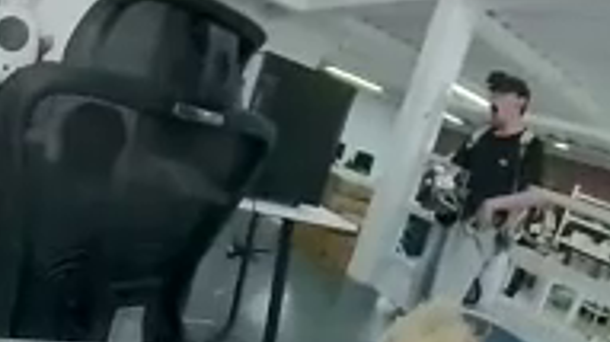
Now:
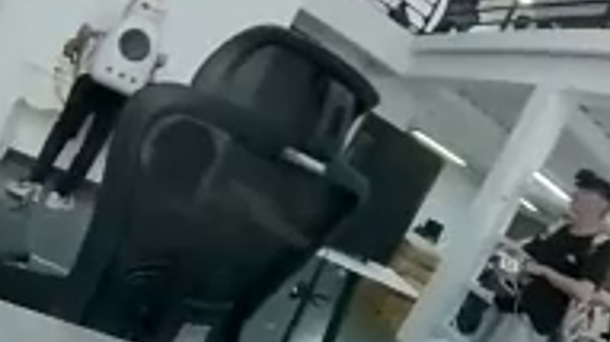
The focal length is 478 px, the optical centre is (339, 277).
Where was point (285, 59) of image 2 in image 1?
[164, 13]
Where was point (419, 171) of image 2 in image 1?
[334, 103]
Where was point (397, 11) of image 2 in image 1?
out of view
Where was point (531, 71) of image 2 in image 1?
out of view
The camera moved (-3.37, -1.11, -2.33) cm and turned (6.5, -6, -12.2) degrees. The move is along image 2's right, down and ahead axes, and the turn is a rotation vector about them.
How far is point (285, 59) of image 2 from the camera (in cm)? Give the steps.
Same point in image 1: (164, 13)
Lens distortion: too large to triangulate
Depth ≈ 68.1 cm
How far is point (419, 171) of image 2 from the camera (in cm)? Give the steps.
Same point in image 1: (334, 103)
Lens distortion: small
With the camera's turn undone = (334, 103) rotated by (-6.5, 6, 12.2) degrees = (414, 169)
Parallax in x = 414 - 419 = -5 px, too small to triangulate
Depth ≈ 167.0 cm
